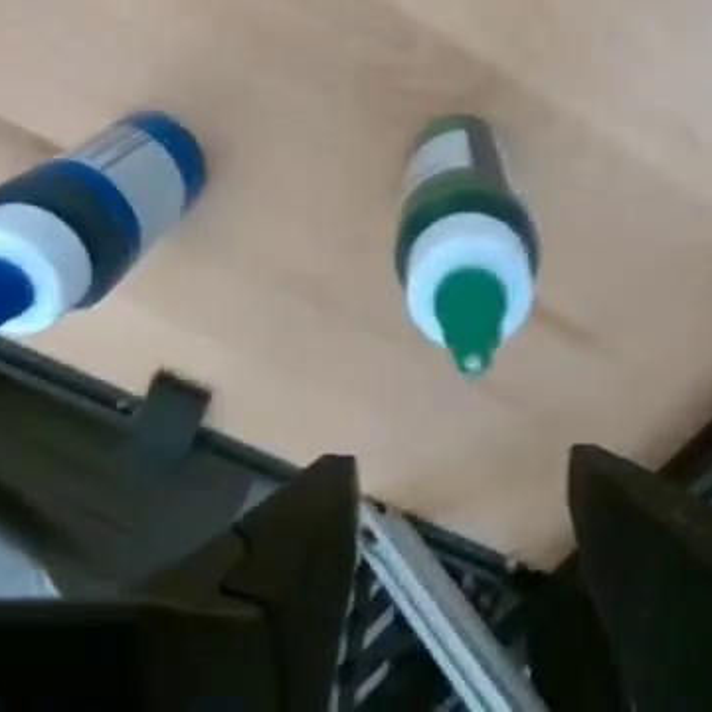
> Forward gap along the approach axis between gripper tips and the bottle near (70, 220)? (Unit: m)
approximately 0.064 metres
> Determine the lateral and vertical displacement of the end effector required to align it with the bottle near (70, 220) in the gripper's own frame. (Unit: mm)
left 94 millimetres, up 32 millimetres
